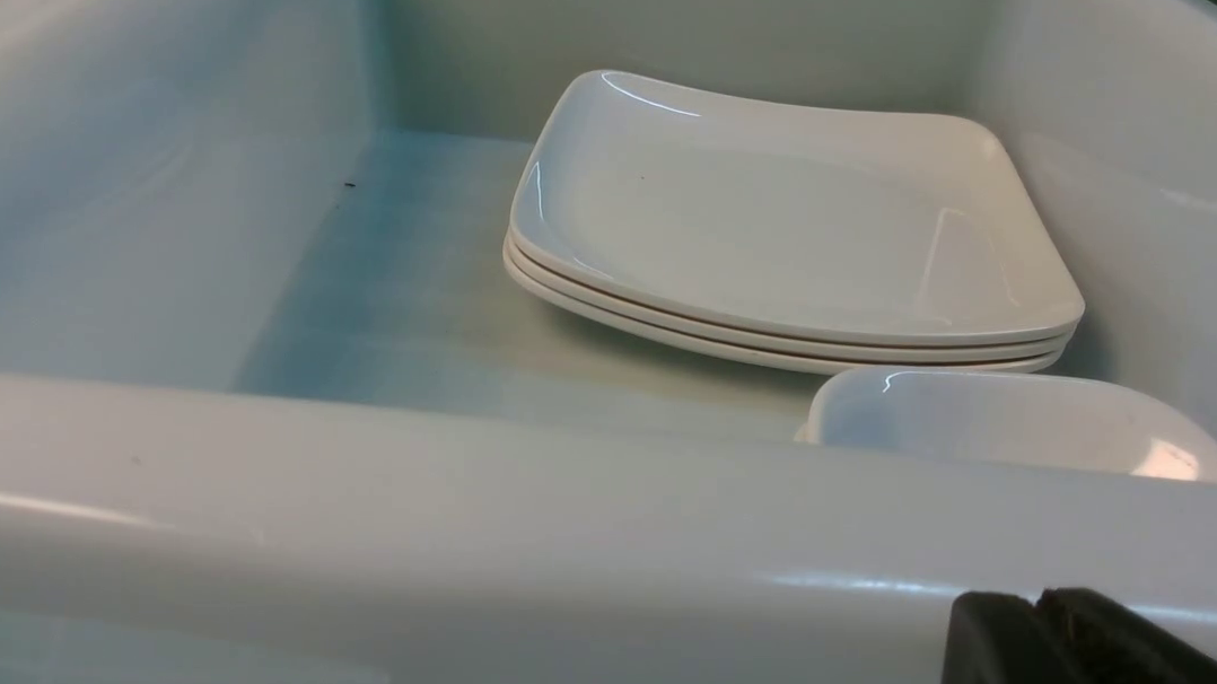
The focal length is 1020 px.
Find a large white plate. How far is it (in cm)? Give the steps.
Pixel: (824, 225)
Opposite edges: (522, 179), (1055, 251)
Apparent size = sqrt((1055 - 522)^2 + (251 - 179)^2) = 538 px
Actual size: about 24.0 cm
Depth = focal length * actual size / apparent size = 1020 * 24.0 / 538 = 45.5 cm
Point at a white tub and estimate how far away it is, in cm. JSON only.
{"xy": [598, 597], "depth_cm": 12.2}
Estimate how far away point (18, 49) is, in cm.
24.9
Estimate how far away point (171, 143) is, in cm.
32.7
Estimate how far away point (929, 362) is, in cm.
38.9
